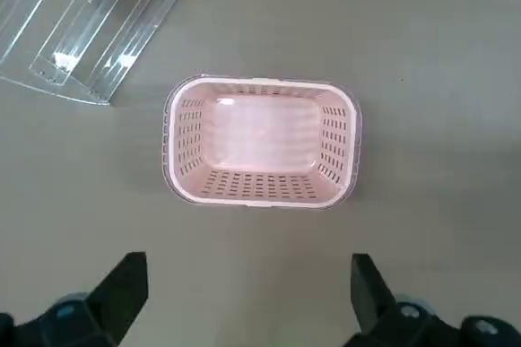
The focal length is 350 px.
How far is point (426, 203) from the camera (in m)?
0.732
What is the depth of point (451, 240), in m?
0.743
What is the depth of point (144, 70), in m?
0.683
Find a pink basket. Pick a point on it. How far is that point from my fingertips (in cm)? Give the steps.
Where the fingertips would meet: at (251, 258), depth ≈ 15.6 cm
Pink basket: at (259, 141), depth ≈ 70.1 cm
Forward = object depth − fingertip depth = 70.1 − 15.6 = 54.5 cm
Right of the fingertips ≈ -1.2 cm
Down from the fingertips ≈ -6.0 cm
Total distance = √(forward² + right² + down²) = √(54.5² + (-1.2)² + (-6.0)²) = 54.8 cm
